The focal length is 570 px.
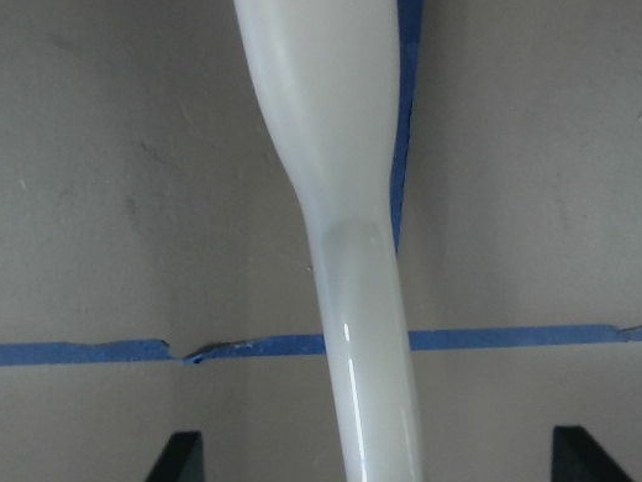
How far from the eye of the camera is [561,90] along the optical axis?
7.82 inches

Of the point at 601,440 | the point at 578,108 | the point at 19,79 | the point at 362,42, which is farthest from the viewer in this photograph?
the point at 601,440

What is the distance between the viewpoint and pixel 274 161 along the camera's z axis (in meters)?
0.20

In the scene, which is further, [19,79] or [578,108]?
[578,108]

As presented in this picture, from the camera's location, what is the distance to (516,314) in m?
0.24

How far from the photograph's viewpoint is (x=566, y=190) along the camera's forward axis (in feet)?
0.71

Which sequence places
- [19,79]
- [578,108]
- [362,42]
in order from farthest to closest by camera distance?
[578,108], [19,79], [362,42]

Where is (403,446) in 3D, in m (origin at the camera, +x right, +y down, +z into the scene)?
(0.023, 0.057, 0.160)

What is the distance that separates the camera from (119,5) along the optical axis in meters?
0.17

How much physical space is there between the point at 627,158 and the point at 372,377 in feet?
0.45

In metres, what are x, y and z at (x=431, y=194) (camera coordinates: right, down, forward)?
(0.041, -0.017, 0.211)

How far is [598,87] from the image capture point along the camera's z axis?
20.0cm

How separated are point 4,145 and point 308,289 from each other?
116mm

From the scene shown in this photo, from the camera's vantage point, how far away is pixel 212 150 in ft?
0.64

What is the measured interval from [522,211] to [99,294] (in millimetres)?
163

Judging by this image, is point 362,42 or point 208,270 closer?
point 362,42

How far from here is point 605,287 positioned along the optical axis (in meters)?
0.24

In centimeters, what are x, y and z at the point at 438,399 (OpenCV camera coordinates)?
(5.2, 7.1, 25.4)

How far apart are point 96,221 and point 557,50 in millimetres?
171

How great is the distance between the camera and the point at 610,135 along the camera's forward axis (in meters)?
0.21

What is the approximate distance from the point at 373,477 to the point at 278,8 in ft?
0.41

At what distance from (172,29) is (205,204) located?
5.9 cm
